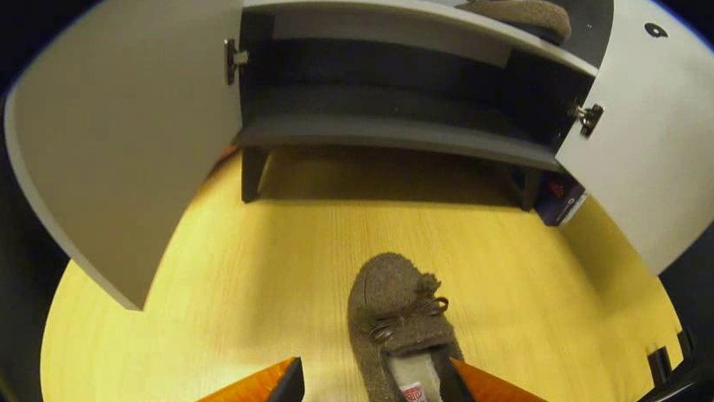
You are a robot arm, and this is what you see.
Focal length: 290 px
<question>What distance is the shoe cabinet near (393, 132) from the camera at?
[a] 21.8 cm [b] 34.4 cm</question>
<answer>b</answer>
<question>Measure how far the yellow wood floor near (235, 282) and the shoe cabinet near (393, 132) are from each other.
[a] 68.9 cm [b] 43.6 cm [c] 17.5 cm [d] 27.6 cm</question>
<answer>d</answer>
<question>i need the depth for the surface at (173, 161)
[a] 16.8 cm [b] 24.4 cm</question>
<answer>a</answer>
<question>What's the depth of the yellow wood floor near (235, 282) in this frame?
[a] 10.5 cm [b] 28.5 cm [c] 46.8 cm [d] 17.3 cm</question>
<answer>b</answer>
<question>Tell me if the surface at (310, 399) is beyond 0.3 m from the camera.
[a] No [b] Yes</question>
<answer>a</answer>
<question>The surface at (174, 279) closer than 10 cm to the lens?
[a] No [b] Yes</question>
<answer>a</answer>
